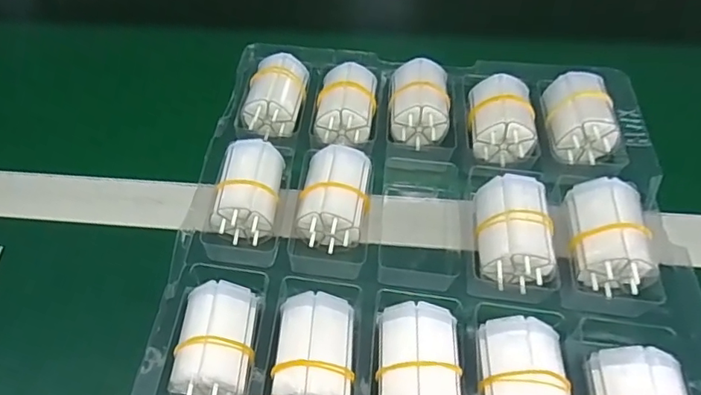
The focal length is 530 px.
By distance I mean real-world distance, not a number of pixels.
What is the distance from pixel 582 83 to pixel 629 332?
18.0 cm

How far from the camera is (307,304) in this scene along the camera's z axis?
0.272m

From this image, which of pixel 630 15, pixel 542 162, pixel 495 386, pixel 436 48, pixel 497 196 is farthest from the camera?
pixel 436 48

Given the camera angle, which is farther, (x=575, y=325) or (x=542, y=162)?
(x=542, y=162)

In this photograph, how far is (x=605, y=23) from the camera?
183.8 cm

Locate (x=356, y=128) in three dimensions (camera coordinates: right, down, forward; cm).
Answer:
(0.2, -4.6, 37.6)

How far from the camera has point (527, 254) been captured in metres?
0.309

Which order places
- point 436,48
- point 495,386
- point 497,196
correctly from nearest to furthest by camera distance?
point 495,386 → point 497,196 → point 436,48

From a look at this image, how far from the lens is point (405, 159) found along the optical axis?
382 millimetres

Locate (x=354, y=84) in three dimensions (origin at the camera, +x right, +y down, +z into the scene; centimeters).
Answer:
(0.0, -7.8, 38.5)

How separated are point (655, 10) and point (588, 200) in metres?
1.662

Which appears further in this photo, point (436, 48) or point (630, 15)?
point (436, 48)

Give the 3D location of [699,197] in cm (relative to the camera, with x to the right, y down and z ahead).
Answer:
(103.9, 1.2, 182.7)

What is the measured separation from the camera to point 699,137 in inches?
71.11

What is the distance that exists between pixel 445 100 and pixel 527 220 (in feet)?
0.375

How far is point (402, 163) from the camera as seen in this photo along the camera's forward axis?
0.380 metres

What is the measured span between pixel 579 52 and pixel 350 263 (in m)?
1.824

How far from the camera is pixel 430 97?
39.0 cm

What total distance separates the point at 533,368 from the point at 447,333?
0.136ft

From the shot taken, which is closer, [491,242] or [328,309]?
[328,309]

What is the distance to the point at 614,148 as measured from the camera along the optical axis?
0.388 meters

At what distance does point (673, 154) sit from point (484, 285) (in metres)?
1.796

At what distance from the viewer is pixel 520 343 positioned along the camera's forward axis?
27.5cm
